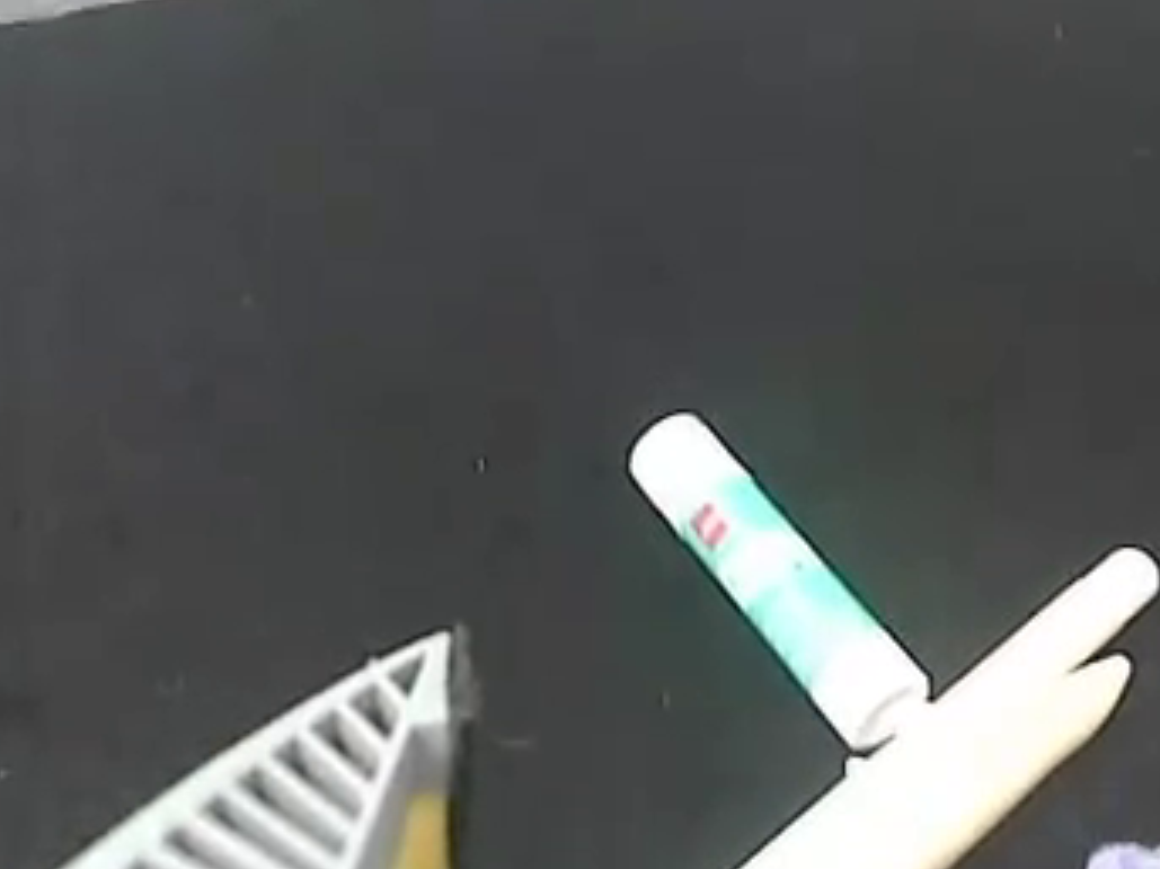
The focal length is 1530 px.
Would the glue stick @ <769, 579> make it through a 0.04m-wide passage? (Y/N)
Y
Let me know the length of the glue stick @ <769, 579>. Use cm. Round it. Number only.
8
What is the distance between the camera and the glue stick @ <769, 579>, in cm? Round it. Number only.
32
